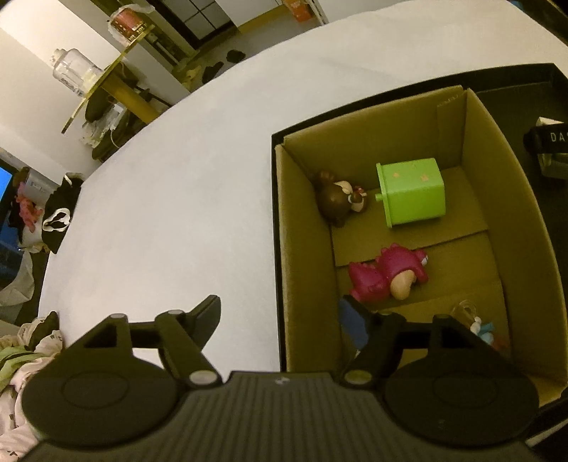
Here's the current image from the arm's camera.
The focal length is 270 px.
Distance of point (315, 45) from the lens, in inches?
About 16.3 in

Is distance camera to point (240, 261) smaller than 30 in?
Yes

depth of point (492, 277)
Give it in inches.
About 6.0 in

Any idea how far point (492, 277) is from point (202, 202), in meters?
About 0.360 m

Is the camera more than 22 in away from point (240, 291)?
No

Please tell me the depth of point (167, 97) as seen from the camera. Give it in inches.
About 56.5 in

